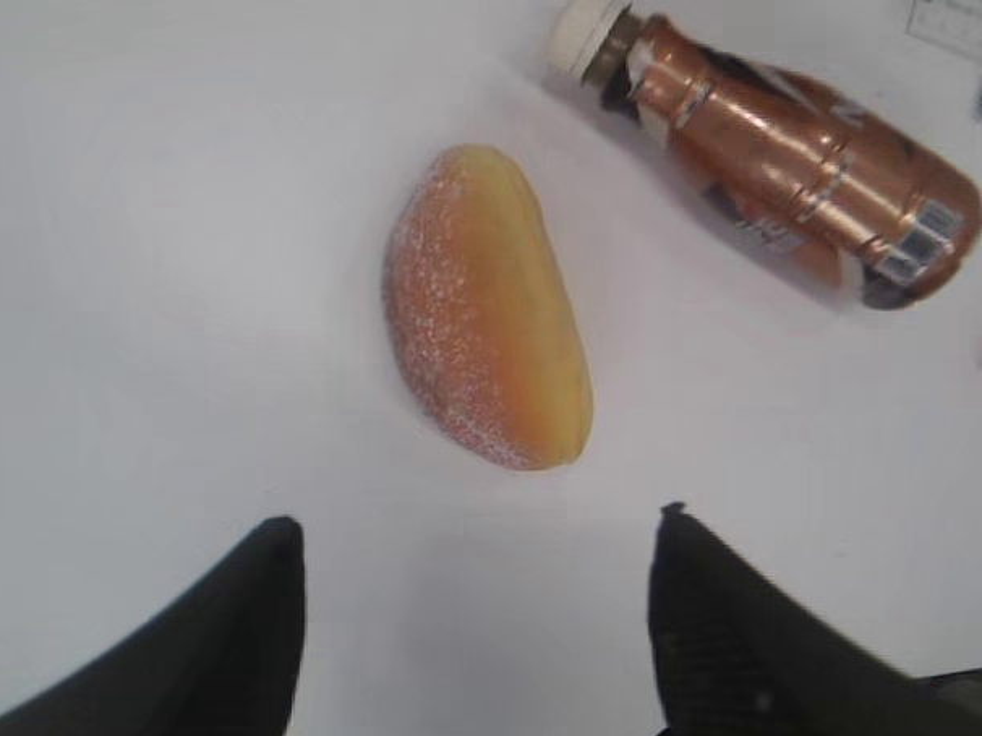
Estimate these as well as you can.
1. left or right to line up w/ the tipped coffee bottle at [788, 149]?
right
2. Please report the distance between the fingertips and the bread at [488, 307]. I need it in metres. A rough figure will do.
about 0.14 m
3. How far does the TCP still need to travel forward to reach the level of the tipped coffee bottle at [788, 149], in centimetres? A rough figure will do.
about 18 cm
